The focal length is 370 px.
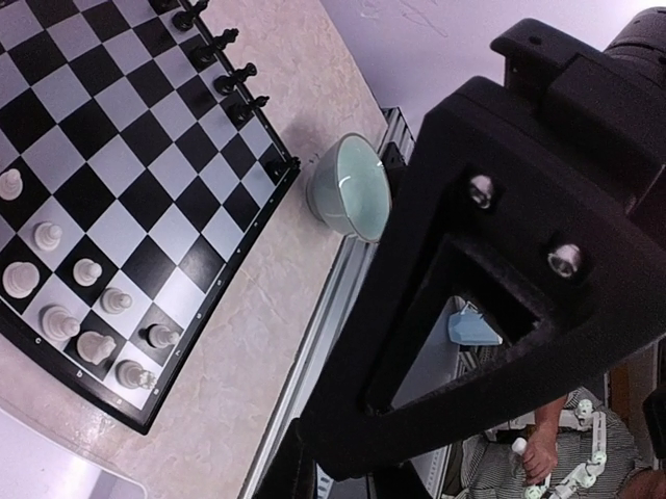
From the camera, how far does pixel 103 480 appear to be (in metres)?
0.173

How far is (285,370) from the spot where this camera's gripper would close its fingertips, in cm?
25.8

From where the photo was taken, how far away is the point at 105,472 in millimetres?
176

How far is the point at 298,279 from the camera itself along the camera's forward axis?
373mm

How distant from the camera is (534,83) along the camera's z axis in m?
0.064

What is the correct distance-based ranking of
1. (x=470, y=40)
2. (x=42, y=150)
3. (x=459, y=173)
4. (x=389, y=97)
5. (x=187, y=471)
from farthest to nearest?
(x=389, y=97) → (x=470, y=40) → (x=187, y=471) → (x=42, y=150) → (x=459, y=173)

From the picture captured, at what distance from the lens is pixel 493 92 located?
0.065 meters

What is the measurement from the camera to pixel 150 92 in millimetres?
228

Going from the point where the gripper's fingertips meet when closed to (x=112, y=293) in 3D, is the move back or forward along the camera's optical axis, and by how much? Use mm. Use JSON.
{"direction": "forward", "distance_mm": 96}

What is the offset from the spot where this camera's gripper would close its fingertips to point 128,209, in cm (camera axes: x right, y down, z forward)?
(-13.4, -7.7, 11.7)

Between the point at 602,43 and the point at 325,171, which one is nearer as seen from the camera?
the point at 325,171

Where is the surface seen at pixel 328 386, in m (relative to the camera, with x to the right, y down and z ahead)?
(-0.001, 0.029, 0.074)

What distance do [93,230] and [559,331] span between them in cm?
22.9

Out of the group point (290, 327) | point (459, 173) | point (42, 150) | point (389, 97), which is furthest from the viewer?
point (389, 97)

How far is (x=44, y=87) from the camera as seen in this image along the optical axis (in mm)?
160

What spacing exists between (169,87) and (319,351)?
0.295 metres

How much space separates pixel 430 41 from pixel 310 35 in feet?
0.801

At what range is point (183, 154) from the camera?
0.251 meters

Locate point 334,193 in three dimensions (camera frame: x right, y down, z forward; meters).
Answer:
(0.000, -0.053, 0.346)

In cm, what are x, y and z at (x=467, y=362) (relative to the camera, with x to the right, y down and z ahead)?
(33.7, 28.3, 86.0)

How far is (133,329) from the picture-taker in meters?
0.205

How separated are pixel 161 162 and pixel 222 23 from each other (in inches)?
7.39

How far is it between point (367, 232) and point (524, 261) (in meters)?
0.342

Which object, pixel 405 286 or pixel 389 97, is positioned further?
pixel 389 97

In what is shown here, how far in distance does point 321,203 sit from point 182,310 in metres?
0.183

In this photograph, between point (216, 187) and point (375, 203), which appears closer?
point (216, 187)

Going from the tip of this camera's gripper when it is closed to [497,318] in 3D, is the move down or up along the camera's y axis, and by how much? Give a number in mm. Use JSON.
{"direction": "up", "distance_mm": 35}
